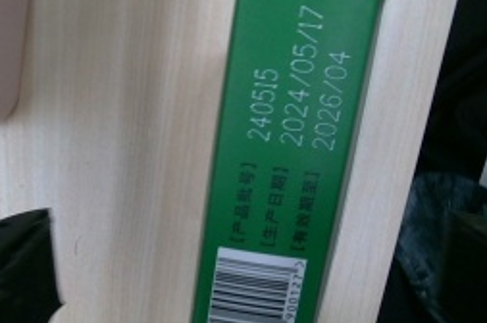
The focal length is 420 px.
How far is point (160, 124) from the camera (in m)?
0.22
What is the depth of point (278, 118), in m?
0.08
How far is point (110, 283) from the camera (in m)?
0.24
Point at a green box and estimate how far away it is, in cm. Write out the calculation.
Position in the image: (291, 168)
Opposite edges: (215, 161), (343, 187)
Span in pixels = sqrt((343 - 215)^2 + (187 - 161)^2) = 131 px
Actual span: about 2.6 cm
Distance from the camera = focal length * actual span / span in pixels = 420 * 2.6 / 131 = 8.3 cm
